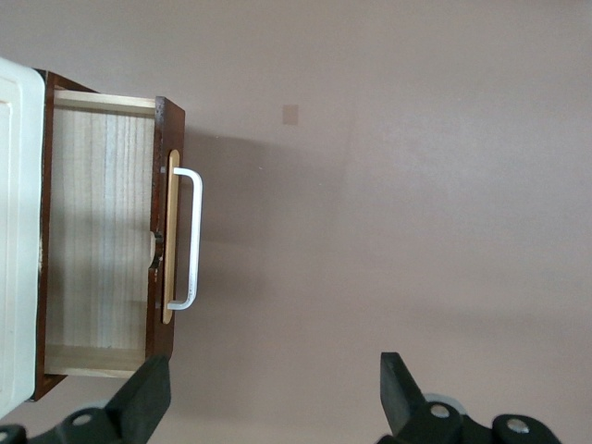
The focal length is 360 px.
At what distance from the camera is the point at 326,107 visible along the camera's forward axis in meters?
0.546

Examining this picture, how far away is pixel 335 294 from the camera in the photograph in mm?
592

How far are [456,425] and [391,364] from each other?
0.123 ft

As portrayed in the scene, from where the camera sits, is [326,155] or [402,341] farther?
[402,341]

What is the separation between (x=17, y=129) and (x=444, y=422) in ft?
1.303

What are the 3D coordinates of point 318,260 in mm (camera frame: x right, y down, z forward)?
(32, 54, 583)

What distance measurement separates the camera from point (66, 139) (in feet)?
1.272

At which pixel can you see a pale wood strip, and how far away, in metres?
[169,236], 0.418 metres

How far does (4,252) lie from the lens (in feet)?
1.064

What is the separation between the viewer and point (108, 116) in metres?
0.401

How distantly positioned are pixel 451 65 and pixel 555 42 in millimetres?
155

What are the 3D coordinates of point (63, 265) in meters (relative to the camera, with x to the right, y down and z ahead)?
(-0.273, 0.044, 0.413)

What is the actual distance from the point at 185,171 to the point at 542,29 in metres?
0.555

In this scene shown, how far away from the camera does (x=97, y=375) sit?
1.379ft

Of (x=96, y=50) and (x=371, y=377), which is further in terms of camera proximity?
(x=371, y=377)

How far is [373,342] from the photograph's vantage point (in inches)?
23.83

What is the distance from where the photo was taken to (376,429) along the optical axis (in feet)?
2.070

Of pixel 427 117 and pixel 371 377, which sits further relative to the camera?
pixel 371 377
